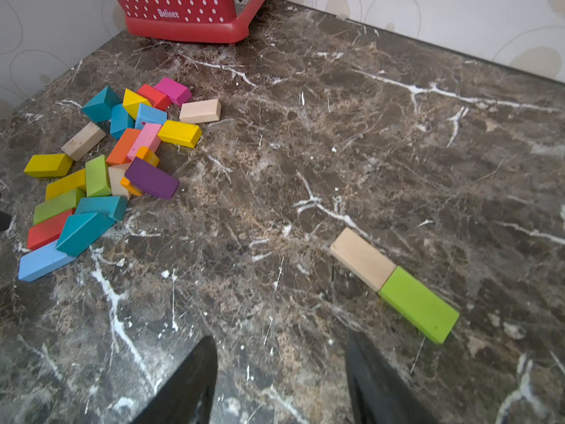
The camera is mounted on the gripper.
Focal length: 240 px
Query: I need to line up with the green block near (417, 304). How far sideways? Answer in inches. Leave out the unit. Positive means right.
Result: +4.7
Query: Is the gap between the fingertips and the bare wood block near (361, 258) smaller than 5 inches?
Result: no
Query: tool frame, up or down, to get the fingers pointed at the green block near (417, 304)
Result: down
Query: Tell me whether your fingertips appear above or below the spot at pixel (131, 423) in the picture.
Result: above
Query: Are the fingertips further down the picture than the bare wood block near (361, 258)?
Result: yes
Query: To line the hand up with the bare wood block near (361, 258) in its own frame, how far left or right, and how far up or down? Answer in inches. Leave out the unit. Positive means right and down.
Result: +3.0, +2.3
